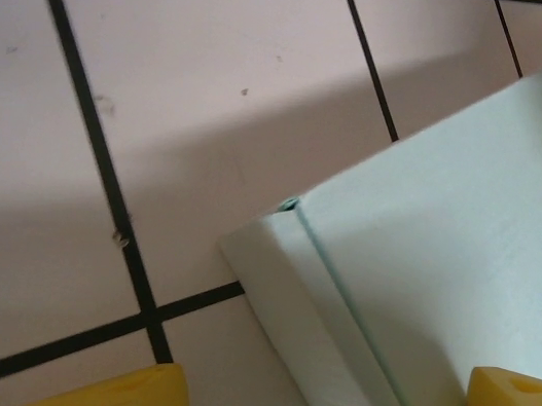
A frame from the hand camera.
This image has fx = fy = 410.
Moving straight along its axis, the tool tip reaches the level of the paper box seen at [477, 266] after 0.9 in.
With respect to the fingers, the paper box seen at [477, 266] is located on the right.
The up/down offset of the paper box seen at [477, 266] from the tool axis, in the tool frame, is 0.7 in up.
